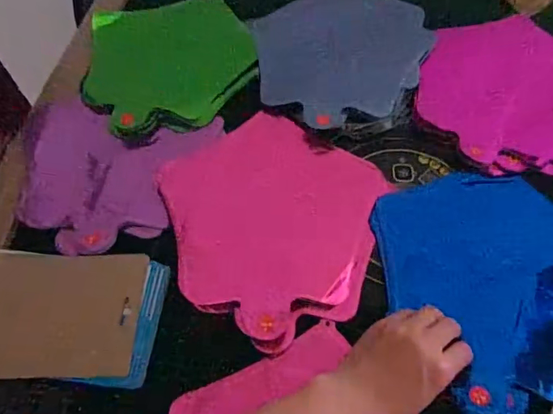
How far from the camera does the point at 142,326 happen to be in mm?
431

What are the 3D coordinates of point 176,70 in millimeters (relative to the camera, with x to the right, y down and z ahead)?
(-135, -184, 595)

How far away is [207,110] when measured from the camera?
56.9 centimetres

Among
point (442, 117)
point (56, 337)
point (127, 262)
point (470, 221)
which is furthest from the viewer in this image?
point (442, 117)

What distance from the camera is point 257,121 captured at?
0.554 meters

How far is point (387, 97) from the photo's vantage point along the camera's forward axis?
55.0 centimetres

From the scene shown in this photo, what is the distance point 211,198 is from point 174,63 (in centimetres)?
21.9

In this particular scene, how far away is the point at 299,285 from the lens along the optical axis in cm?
44.4

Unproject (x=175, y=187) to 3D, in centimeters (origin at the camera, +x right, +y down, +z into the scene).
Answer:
(-11.6, -2.3, 51.3)

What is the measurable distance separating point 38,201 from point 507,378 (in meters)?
0.487

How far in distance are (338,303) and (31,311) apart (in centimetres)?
26.9

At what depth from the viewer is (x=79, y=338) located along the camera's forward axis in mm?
401

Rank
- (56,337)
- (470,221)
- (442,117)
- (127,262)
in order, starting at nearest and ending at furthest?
(56,337), (127,262), (470,221), (442,117)

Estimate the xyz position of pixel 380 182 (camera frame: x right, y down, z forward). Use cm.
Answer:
(11.7, -2.9, 50.5)

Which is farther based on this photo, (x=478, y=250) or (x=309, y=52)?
(x=309, y=52)

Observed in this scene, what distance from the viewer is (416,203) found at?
0.496 meters

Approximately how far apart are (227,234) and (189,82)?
0.761 ft

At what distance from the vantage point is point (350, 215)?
0.485 meters

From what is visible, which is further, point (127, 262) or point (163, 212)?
point (163, 212)

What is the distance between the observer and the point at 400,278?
45.8cm

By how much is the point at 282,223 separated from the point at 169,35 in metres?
0.338

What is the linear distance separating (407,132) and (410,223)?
12.6 centimetres

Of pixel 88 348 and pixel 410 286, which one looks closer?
pixel 88 348
